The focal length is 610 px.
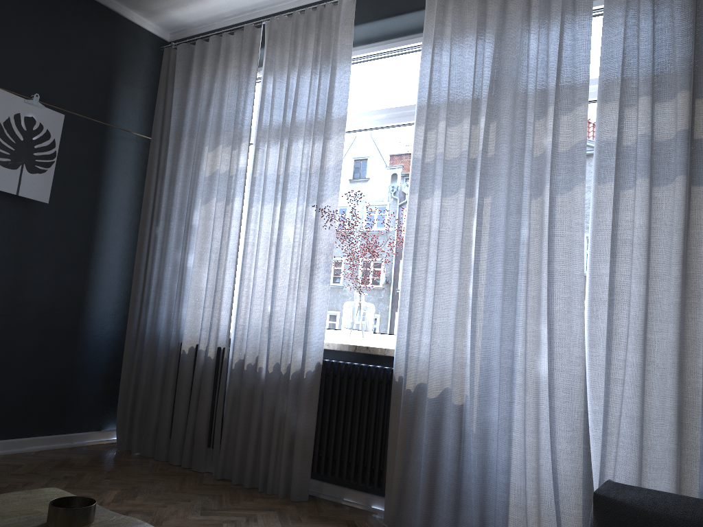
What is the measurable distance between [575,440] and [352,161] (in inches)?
82.9

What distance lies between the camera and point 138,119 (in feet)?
14.3

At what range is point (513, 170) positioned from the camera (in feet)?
9.00

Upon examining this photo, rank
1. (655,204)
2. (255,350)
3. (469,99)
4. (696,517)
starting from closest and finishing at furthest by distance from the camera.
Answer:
(696,517)
(655,204)
(469,99)
(255,350)

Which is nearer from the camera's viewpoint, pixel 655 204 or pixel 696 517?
pixel 696 517

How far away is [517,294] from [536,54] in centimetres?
112

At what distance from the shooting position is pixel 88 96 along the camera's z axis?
4.04 m

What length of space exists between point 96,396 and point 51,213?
49.9 inches

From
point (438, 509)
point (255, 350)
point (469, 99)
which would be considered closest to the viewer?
point (438, 509)

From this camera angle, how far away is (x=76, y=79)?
3965 mm

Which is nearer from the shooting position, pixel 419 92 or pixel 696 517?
pixel 696 517

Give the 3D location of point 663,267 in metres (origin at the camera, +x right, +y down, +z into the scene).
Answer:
(1.22, -0.02, 2.38)

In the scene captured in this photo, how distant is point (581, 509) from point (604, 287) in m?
0.89

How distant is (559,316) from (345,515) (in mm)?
1436

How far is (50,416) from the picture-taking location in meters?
3.87

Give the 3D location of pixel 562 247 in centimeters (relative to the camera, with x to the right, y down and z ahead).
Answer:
(89, -11, 257)

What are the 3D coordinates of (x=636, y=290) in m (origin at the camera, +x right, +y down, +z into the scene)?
(1.15, 0.07, 2.45)

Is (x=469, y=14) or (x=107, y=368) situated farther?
(x=107, y=368)

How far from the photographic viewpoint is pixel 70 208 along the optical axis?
3.95m

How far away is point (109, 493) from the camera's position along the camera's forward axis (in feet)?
9.88

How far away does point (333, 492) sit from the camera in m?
3.27

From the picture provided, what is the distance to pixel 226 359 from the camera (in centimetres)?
356

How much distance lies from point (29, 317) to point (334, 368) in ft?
6.47
